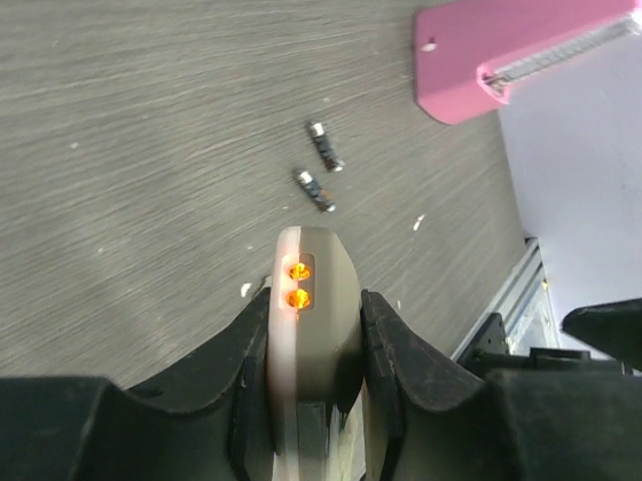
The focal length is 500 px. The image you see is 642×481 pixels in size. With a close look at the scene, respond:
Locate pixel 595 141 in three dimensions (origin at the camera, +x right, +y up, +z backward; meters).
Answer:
(0.366, 0.132, -0.651)

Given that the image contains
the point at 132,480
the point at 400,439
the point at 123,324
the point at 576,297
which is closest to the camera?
the point at 132,480

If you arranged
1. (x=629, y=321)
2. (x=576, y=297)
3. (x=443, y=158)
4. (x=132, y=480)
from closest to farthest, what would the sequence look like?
1. (x=132, y=480)
2. (x=629, y=321)
3. (x=443, y=158)
4. (x=576, y=297)

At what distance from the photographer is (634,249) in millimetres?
680

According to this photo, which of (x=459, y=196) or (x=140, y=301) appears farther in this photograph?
(x=459, y=196)

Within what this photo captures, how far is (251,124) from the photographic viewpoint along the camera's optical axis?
334mm

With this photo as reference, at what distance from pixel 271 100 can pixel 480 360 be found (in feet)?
1.22

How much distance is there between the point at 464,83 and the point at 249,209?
0.899ft

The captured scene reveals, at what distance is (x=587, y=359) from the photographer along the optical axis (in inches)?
18.13

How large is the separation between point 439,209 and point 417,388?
1.565 feet

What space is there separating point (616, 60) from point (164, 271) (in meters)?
0.61

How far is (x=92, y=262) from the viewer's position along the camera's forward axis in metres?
0.25

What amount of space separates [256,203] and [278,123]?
6.4cm

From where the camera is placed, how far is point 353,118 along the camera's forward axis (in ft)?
1.39

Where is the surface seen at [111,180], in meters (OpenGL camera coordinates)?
(-0.108, 0.031, -0.257)

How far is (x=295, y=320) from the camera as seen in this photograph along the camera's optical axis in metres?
0.11

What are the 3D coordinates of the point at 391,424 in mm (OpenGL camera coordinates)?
(10, -26, -69)

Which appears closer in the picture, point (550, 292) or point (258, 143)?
point (258, 143)

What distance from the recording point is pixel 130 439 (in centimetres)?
4.2

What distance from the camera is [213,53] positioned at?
313 millimetres

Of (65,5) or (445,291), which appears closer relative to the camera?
(65,5)

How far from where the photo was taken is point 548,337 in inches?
30.25

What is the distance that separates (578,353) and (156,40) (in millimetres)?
450
